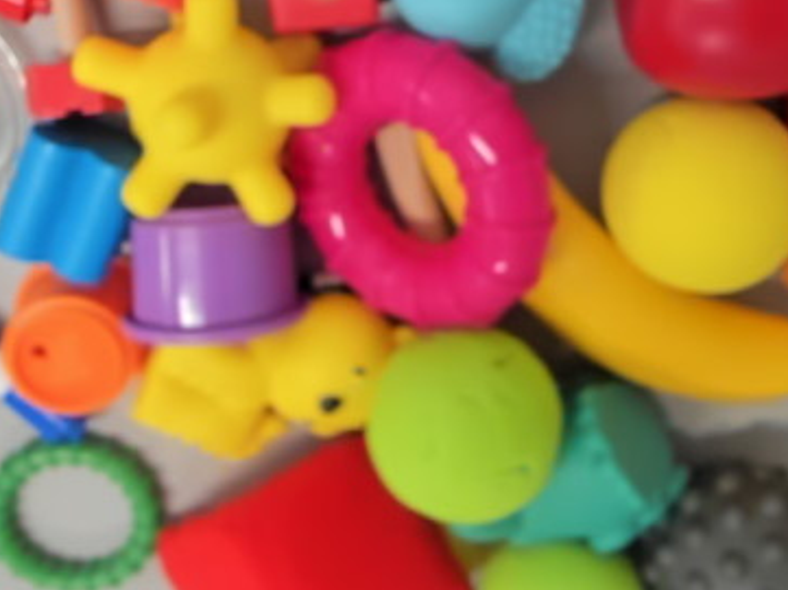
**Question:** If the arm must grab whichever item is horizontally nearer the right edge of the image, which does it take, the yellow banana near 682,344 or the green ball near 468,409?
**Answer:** the yellow banana

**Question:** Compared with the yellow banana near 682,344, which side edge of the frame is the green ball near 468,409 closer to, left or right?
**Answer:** left

